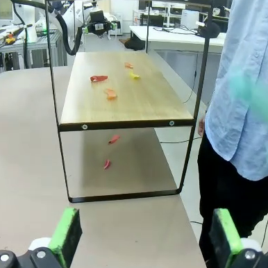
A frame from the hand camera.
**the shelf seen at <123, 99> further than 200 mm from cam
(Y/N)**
Y

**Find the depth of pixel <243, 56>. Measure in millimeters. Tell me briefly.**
445 mm or so.

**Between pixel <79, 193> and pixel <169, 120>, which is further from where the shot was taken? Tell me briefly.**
That's pixel <79, 193>.

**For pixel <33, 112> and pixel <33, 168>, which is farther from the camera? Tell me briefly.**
The farther one is pixel <33, 112>.

